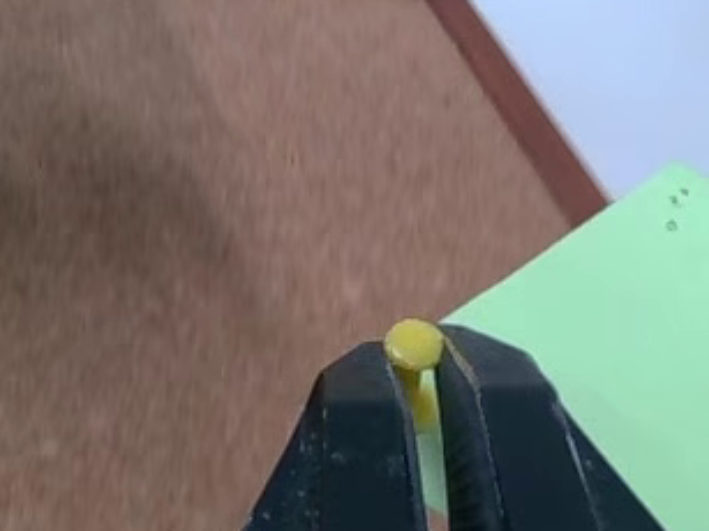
### Camera distance of pixel (465, 375)?
8.8 centimeters

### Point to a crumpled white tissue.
crumpled white tissue not found

### Give the depth of the yellow-headed pushpin relative to the camera.
10.1 centimeters

### In three-dimensional space, how far apart are pixel (172, 326) and pixel (446, 474)?
13.1 centimeters

